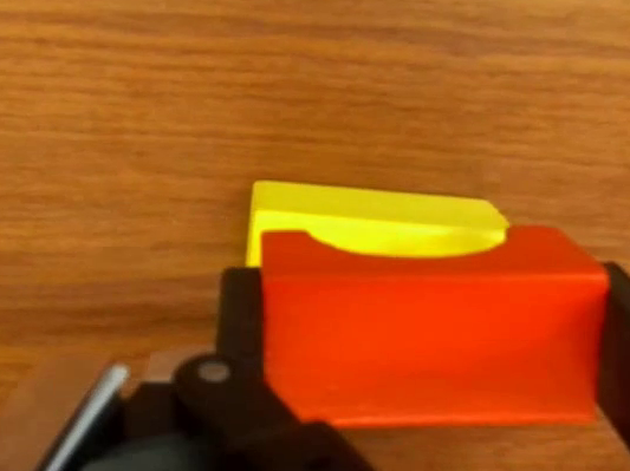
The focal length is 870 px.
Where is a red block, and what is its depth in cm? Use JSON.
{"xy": [448, 340], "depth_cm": 15.4}
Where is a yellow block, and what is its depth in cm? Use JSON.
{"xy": [358, 220], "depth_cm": 19.7}
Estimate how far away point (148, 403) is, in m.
0.121
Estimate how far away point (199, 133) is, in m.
0.222
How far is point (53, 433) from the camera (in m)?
0.106
